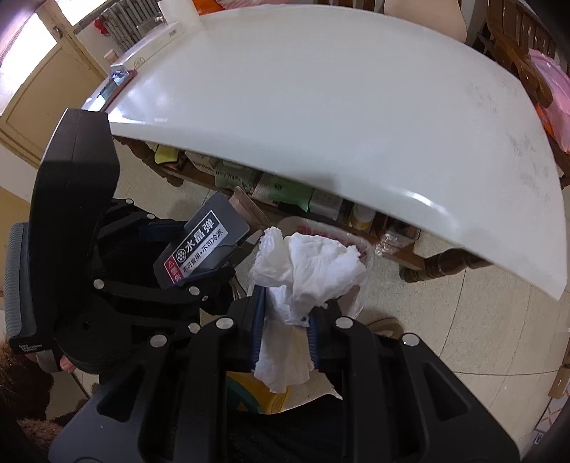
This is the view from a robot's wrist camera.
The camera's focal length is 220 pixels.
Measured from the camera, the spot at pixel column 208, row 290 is 13.8 cm away.
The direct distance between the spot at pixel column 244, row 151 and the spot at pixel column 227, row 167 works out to 35.3 cm.
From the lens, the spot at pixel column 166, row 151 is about 56.1 cm away.
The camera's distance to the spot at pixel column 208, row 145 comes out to 18.8 cm.
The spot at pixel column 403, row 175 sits 15.1 cm from the camera.
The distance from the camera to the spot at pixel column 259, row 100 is 19.4 cm.
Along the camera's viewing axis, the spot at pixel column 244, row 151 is 17.9 cm out.
